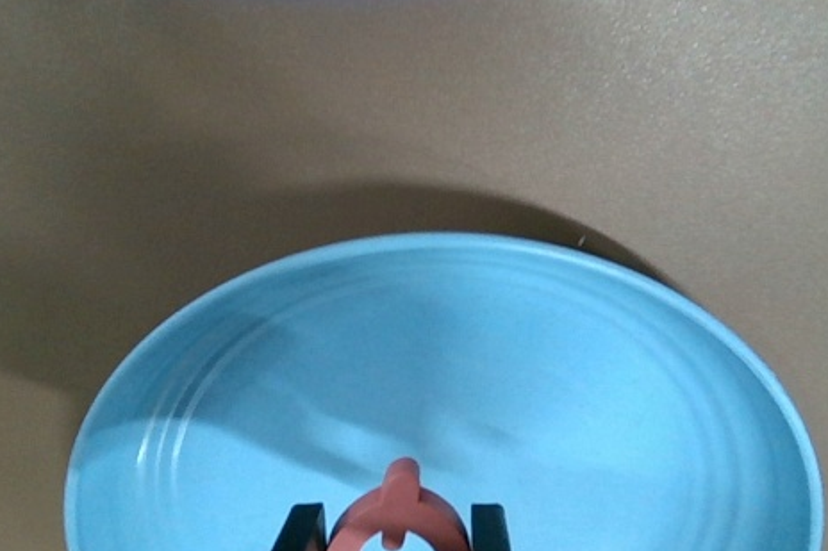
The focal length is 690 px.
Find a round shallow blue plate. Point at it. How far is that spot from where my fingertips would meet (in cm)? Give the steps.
Where the fingertips would meet: pixel (397, 537), depth ≈ 16.4 cm
Round shallow blue plate: pixel (555, 389), depth ≈ 18.1 cm
Ahead = object depth - fingertip depth = 18.1 - 16.4 = 1.7 cm
Right of the fingertips ≈ 4.0 cm
Down from the fingertips ≈ -3.3 cm
Distance = √(ahead² + right² + down²) = √(1.7² + 4.0² + (-3.3)²) = 5.5 cm
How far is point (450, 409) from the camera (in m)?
0.184
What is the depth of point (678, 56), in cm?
14.9
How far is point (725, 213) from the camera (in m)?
0.164
